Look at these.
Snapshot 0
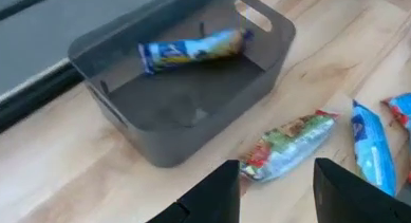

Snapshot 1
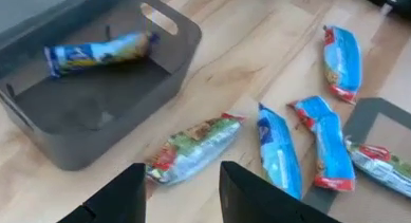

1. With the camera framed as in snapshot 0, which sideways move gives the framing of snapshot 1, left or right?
Right.
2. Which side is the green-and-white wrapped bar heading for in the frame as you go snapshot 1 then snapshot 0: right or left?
Right.
